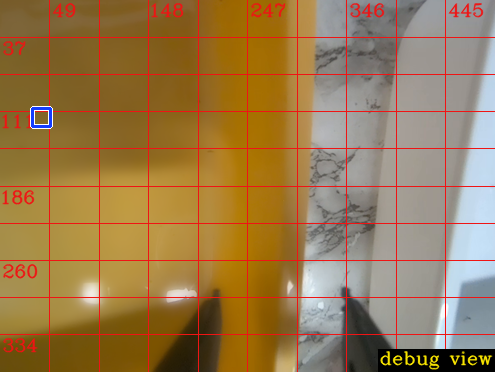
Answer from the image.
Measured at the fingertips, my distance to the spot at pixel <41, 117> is 117 mm.
